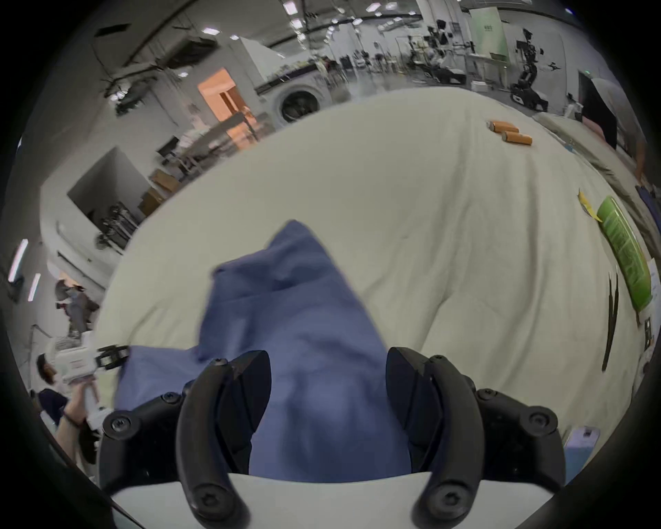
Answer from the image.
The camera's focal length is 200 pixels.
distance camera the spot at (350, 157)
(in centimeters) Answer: 31.8
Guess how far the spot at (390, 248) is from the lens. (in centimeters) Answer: 19.2
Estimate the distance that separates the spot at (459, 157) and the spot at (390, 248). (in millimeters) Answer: 205
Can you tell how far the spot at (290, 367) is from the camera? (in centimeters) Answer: 15.2
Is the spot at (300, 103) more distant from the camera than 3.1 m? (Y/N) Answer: N
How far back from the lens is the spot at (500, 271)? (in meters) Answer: 0.135
